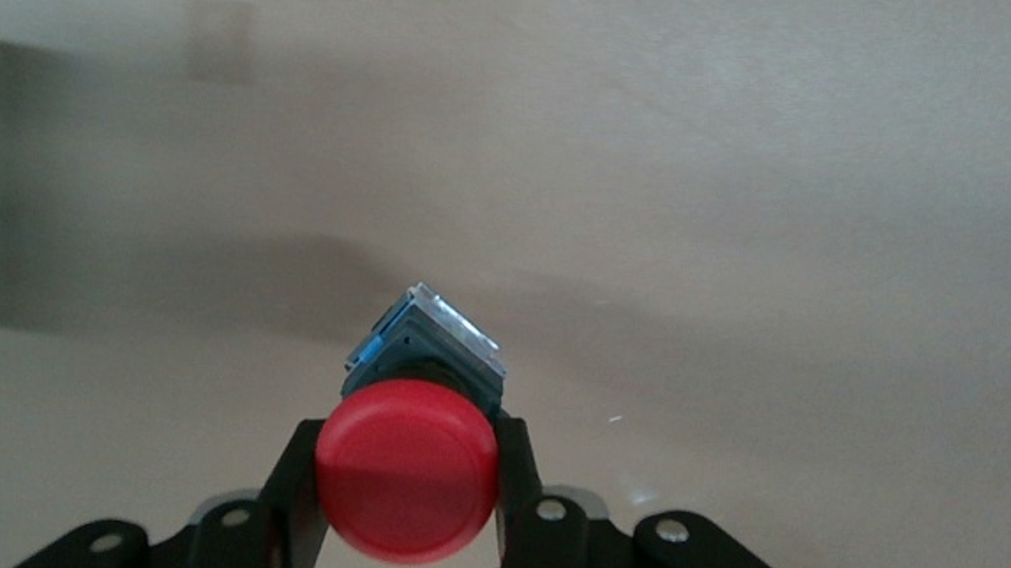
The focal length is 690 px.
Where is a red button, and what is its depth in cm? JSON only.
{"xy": [404, 448], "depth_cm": 13.6}
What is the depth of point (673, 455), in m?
0.284
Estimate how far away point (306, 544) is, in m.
0.135
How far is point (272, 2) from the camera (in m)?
0.246
